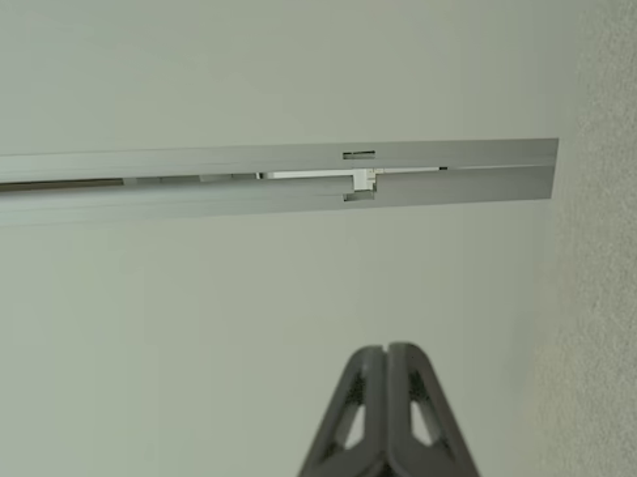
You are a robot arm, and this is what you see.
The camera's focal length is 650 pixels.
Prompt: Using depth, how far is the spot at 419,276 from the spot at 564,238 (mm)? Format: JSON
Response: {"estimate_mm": 432}

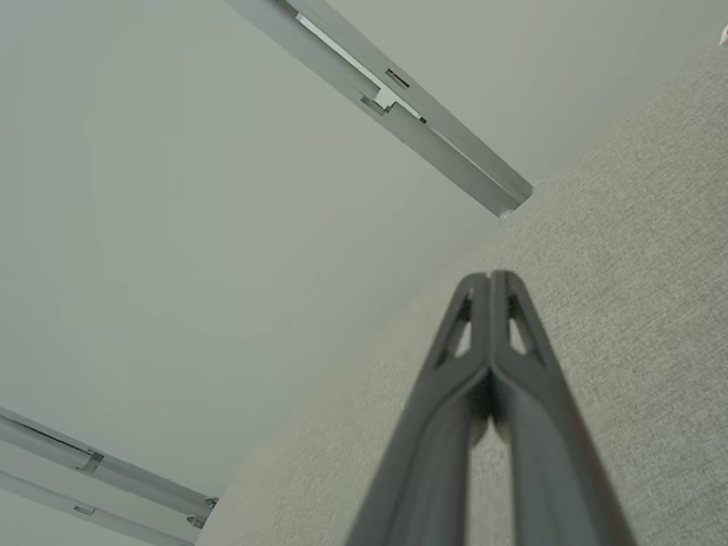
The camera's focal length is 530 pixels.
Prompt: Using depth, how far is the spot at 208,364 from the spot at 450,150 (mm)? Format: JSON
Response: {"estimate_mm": 625}

